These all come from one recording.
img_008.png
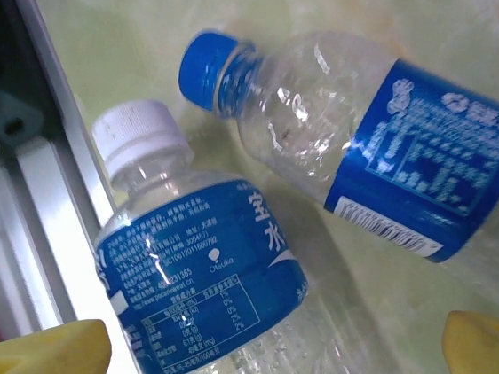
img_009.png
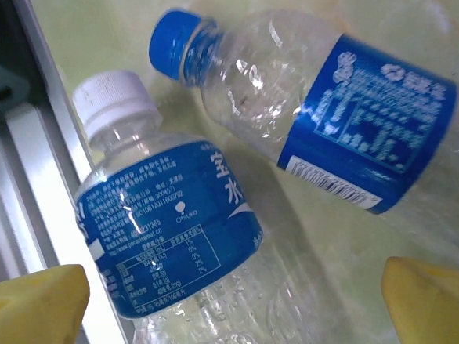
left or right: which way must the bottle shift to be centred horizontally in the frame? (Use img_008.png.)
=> left
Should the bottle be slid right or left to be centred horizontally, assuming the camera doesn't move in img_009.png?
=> left
